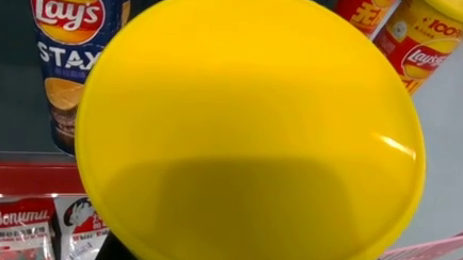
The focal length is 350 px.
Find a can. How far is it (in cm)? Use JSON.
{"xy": [442, 14], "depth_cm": 31.9}
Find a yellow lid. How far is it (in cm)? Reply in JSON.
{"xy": [458, 1], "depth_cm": 32.0}
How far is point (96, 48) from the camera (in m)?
0.26
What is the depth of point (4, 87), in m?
0.41
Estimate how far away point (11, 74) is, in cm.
42.5
